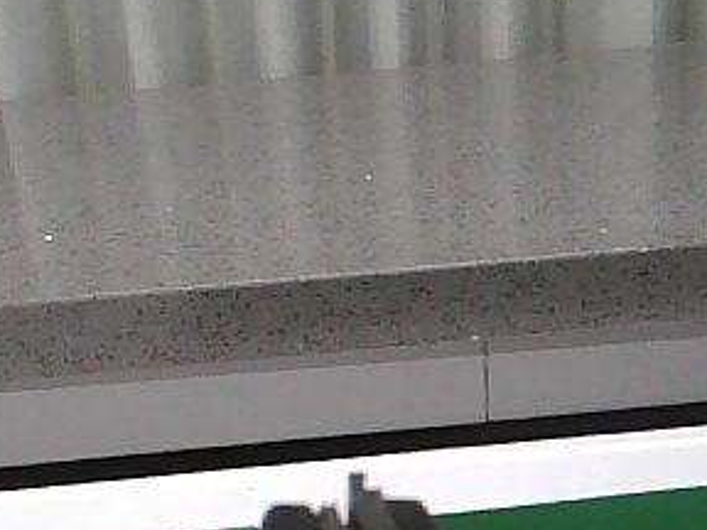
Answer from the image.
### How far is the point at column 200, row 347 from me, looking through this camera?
583 millimetres

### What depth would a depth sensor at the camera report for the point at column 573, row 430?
617 millimetres

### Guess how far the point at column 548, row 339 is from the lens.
591 millimetres

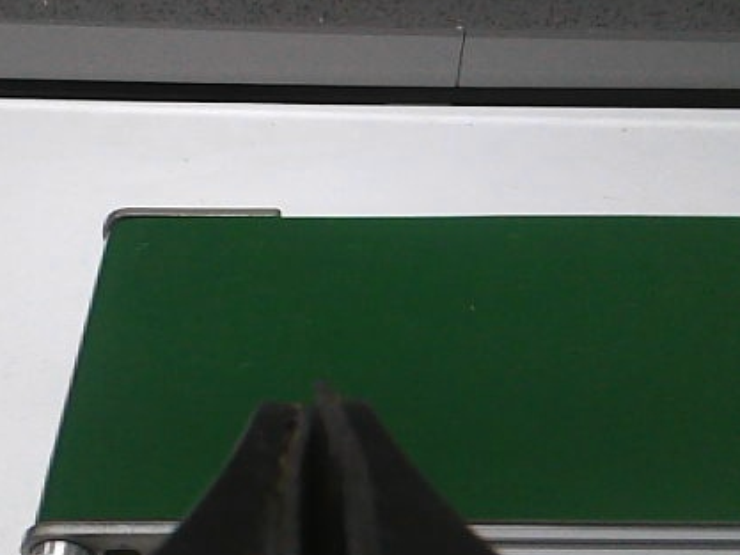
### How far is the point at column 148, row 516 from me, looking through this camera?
286 millimetres

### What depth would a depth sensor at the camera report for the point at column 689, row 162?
546 millimetres

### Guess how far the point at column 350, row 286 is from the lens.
365 millimetres

